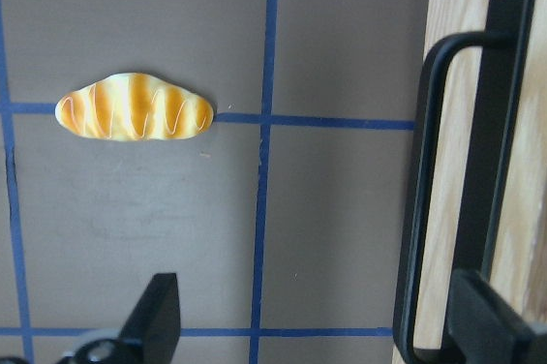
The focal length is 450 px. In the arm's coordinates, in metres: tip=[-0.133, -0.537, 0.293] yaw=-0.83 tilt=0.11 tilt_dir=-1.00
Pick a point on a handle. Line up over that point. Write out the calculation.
Handle: at (468, 182)
Spot straight below the gripper: (267, 144)
Error right in the image ≈ 0.094 m
Error up in the image ≈ 0.012 m, ignoring height (the point only appears below the landing spot because of the viewpoint)
Image right, in the arm's axes = (cos(yaw), sin(yaw)) = (cos(-0.83), sin(-0.83)) = (0.675, -0.738)
Image up, in the arm's axes = (-sin(yaw), cos(yaw)) = (0.738, 0.675)
Move = error right · image right + error up · image up = 0.094 · (0.675, -0.738) + 0.012 · (0.738, 0.675) = (0.072, -0.061) m
New position = tip + move = (-0.133, -0.537) + (0.072, -0.061) = (-0.061, -0.598) m
Distance to move = √(0.072² + (-0.061)²) = 0.094 m
Lined up to begin with (within 0.02 m)? 0.094 ≥ 0.02, so no
